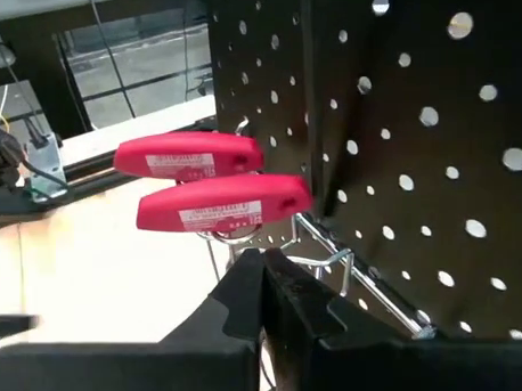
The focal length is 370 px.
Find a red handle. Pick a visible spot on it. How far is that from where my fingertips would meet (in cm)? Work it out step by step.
Where the fingertips would meet: at (262, 263), depth ≈ 10.9 cm
Red handle: at (190, 155), depth ≈ 17.8 cm
Ahead = object depth − fingertip depth = 17.8 − 10.9 = 6.9 cm
Right of the fingertips ≈ -2.8 cm
Down from the fingertips ≈ -4.0 cm
Distance = √(ahead² + right² + down²) = √(6.9² + (-2.8)² + (-4.0)²) = 8.5 cm
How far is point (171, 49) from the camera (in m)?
3.068
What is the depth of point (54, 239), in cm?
51.9
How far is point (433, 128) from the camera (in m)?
0.106
